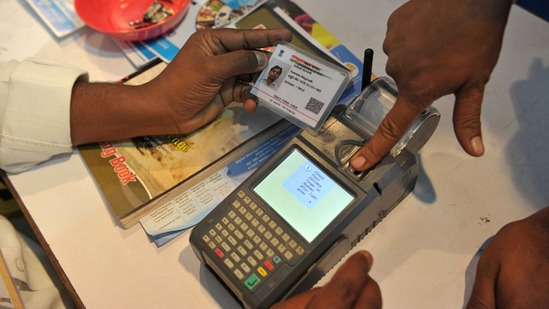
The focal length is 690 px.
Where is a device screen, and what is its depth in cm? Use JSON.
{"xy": [303, 195], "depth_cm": 61.9}
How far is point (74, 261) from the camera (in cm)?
66.6
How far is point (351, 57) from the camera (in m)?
0.765
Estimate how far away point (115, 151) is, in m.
0.722
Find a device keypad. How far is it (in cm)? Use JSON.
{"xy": [250, 242], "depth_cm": 60.7}
